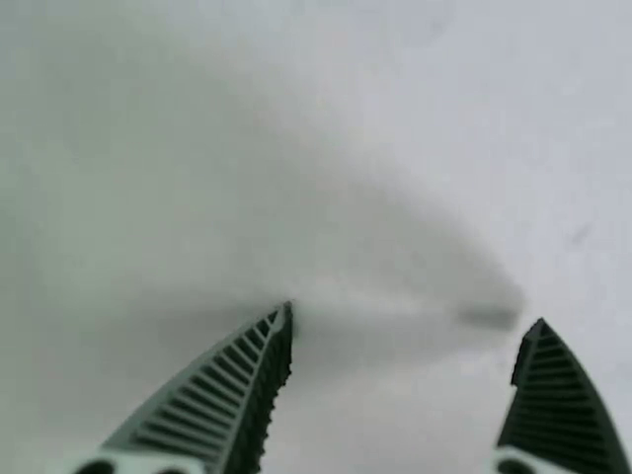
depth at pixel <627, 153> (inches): 3.9
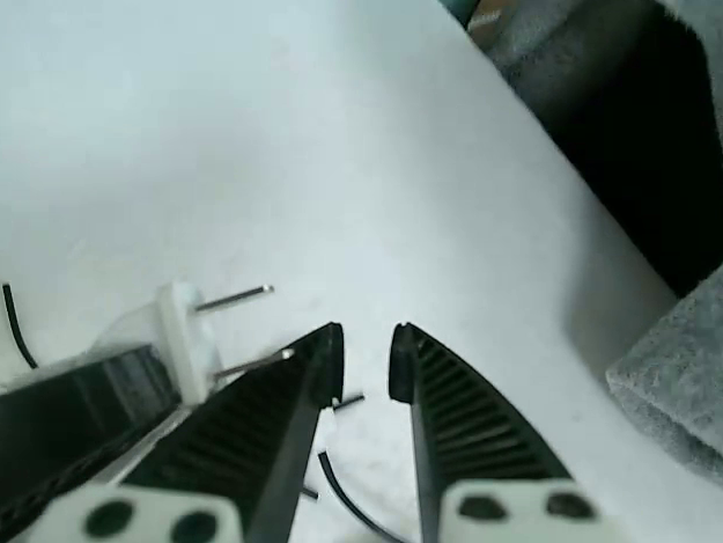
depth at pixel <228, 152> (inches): 15.0
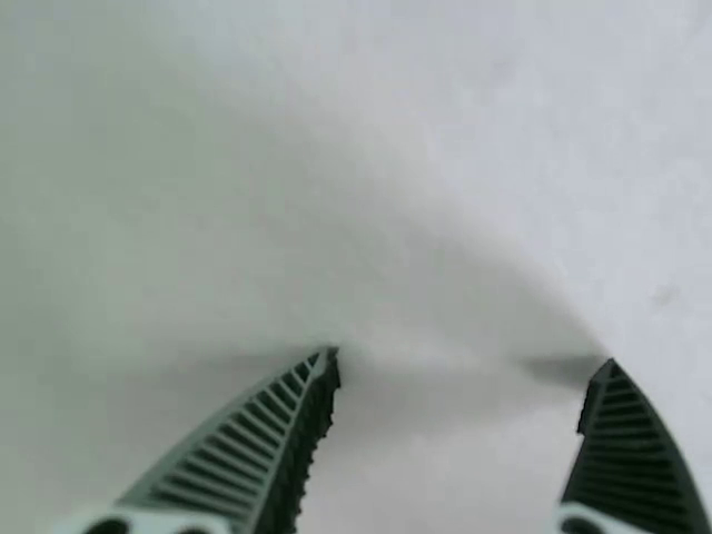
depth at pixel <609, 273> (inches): 4.6
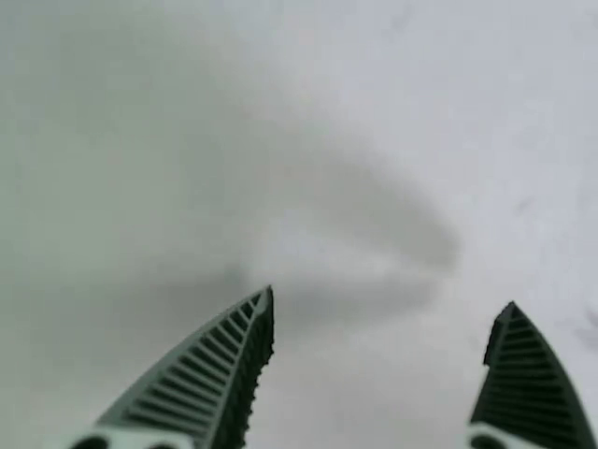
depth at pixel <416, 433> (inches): 7.2
